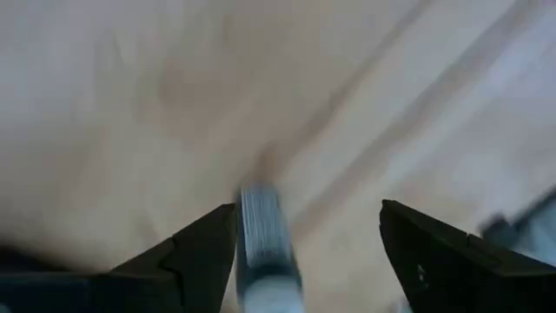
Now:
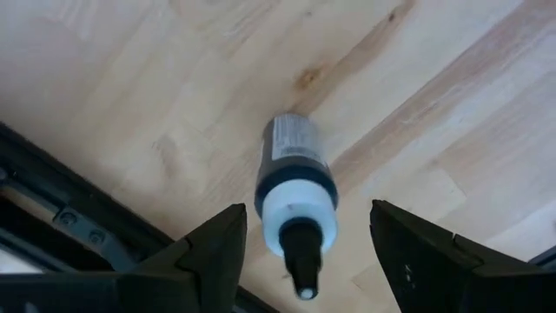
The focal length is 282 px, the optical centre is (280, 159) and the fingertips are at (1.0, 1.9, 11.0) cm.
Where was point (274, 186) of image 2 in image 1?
[251, 283]
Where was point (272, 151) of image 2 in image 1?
[245, 239]
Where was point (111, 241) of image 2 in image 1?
out of view
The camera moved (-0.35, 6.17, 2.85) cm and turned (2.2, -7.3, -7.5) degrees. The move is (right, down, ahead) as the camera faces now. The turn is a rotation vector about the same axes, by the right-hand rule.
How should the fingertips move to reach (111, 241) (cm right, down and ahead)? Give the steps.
In image 1: out of view, so can't triangulate
Depth by eye ~ 19.4 cm
Right of the camera = (x - centre x) * depth / focal length = (111 - 280) * 19.4 / 282 = -11.6 cm
Down from the camera = (y - centre y) * depth / focal length = (241 - 159) * 19.4 / 282 = 5.6 cm
From the fingertips = (right, down, depth) - fingertips = (-11.6, 5.6, 19.4) - (1.0, 1.9, 11.0) = (-12.6, 3.7, 8.4) cm
Between the fingers? no
